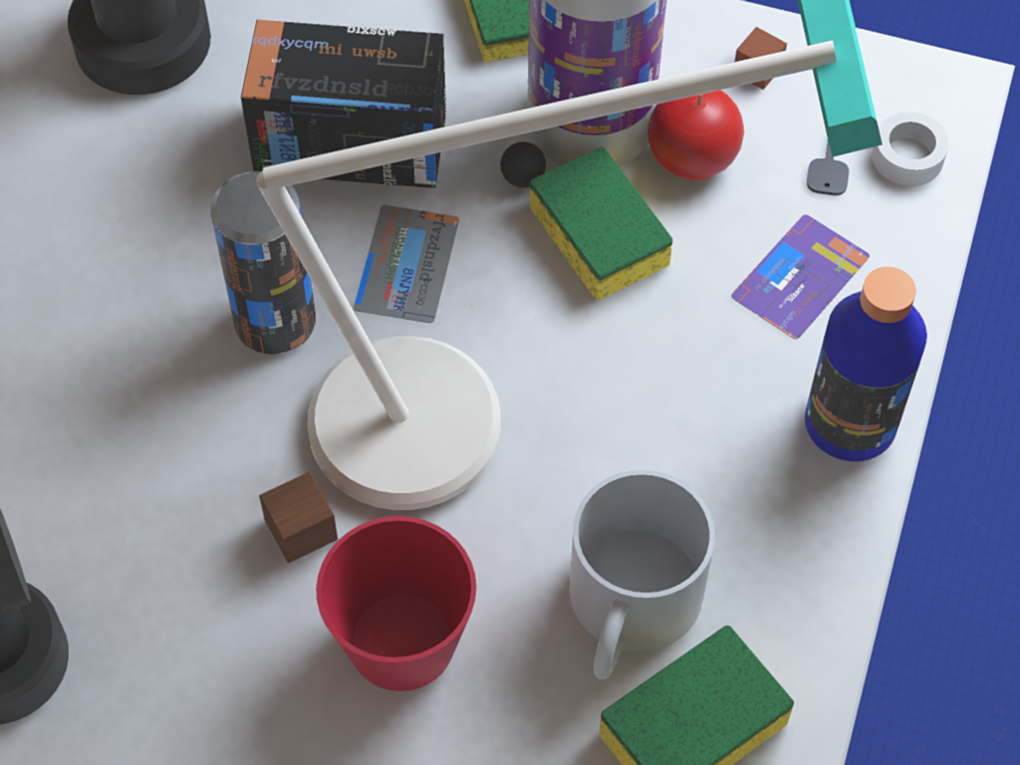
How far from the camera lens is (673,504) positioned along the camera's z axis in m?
1.222

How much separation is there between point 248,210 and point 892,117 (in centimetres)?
46.0

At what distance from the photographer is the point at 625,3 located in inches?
49.76

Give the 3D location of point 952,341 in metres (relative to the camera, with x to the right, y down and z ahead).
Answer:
(0.457, -0.043, 2.133)

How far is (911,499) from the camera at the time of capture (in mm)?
2040

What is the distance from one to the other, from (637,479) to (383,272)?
257 millimetres

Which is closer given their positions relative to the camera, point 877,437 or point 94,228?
point 877,437

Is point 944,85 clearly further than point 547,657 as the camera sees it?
Yes

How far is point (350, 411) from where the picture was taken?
1291 millimetres

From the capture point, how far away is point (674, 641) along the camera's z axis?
1.232 meters

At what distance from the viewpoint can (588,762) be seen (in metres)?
1.194

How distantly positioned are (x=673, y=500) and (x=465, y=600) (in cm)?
13.8

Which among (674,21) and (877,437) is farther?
(674,21)

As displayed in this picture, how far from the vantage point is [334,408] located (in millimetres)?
1292

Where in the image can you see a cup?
(396,599)

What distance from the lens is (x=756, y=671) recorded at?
1.187m

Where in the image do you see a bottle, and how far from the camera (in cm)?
(867, 368), 120.2 cm

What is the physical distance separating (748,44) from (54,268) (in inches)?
19.56

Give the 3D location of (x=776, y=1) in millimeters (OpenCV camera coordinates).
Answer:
(305, -436, 2365)
